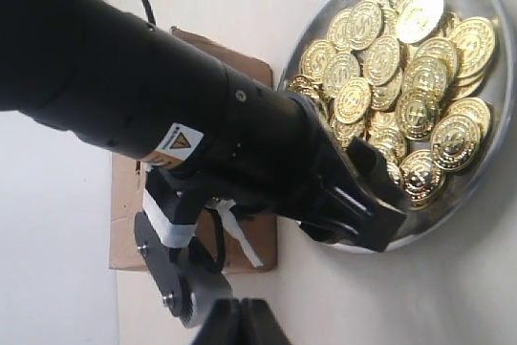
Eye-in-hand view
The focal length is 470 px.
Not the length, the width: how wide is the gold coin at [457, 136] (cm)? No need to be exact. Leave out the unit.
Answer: 3
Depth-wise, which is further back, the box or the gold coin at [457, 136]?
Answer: box
